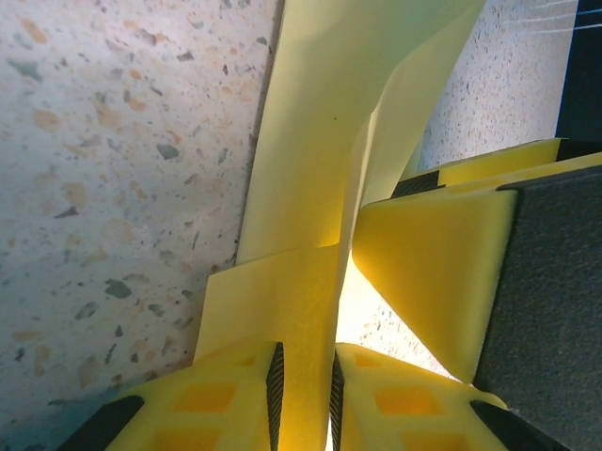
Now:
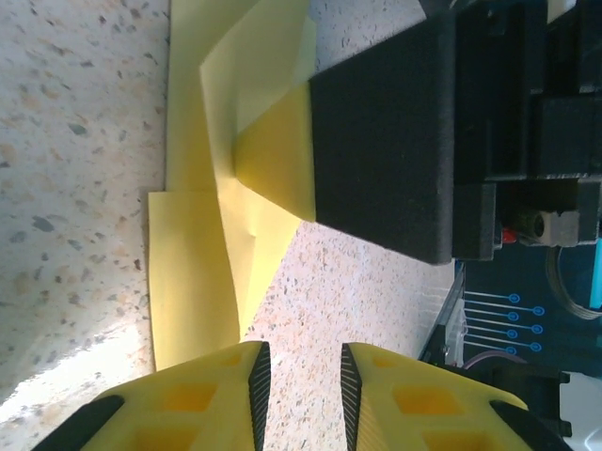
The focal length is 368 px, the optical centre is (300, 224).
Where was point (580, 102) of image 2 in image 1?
out of view
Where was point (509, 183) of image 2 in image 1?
out of view
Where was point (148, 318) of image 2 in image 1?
hidden
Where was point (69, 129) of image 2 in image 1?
[157, 152]
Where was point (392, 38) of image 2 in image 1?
moved
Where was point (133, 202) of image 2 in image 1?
[229, 244]
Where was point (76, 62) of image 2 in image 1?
[172, 54]
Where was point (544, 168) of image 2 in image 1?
out of view
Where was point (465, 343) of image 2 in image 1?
hidden
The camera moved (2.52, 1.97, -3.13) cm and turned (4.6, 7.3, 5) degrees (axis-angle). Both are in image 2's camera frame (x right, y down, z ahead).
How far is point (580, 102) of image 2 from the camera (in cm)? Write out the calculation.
Same point in image 1: out of view, so can't triangulate
Depth ≈ 8.2 cm
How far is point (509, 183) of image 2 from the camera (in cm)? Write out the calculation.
Same point in image 1: out of view, so can't triangulate
Depth ≈ 11.6 cm
